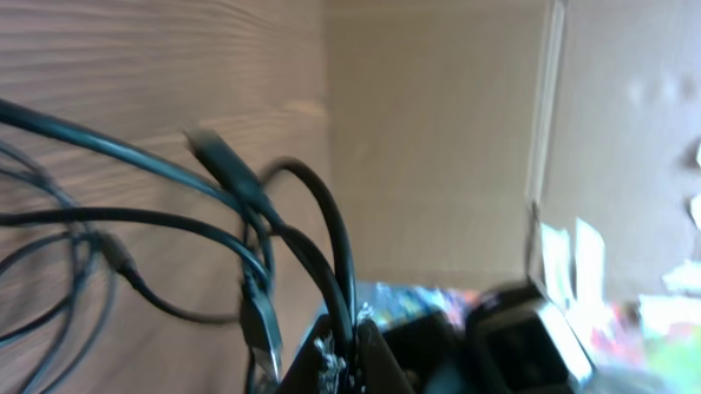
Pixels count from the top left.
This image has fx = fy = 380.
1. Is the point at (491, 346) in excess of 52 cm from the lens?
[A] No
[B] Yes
[A] No
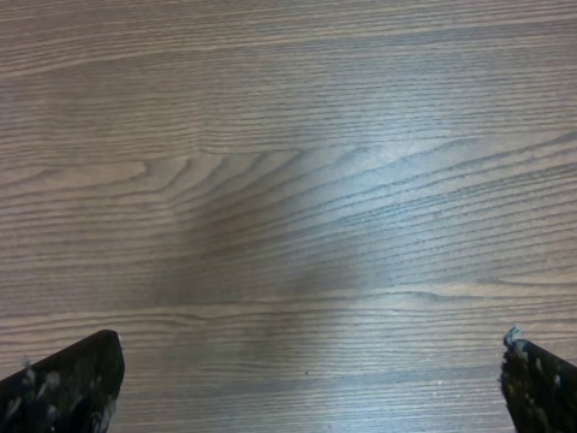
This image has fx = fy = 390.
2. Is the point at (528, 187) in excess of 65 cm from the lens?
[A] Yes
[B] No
[B] No
